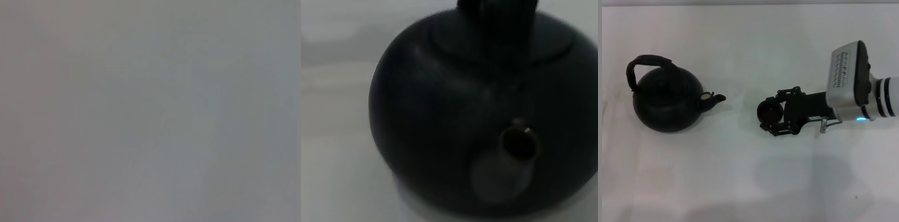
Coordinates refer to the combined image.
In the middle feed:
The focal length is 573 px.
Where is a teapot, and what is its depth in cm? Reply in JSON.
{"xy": [494, 120], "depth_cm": 24.5}
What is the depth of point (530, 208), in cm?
27.7
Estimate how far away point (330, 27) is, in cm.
48.1
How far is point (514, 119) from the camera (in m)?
0.245
